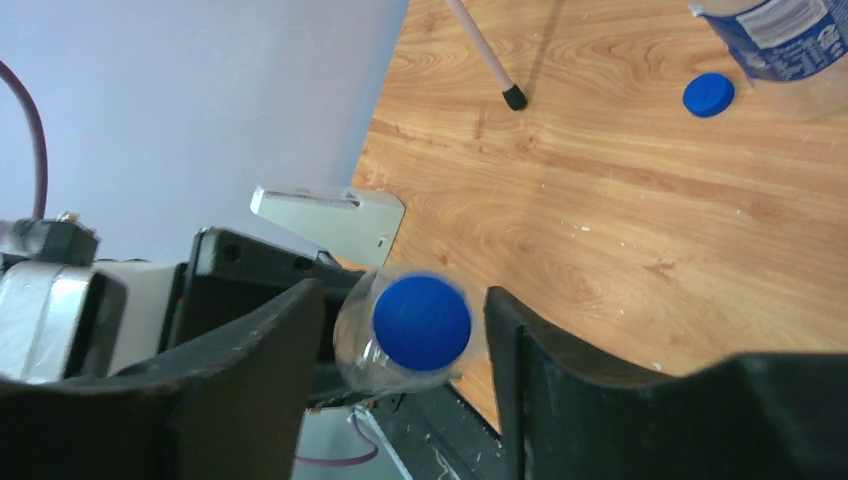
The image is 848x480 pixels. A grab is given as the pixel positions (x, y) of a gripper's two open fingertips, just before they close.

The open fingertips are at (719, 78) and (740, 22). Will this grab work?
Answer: No

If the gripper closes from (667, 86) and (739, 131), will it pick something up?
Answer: No

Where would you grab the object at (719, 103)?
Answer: [[679, 124], [744, 68]]

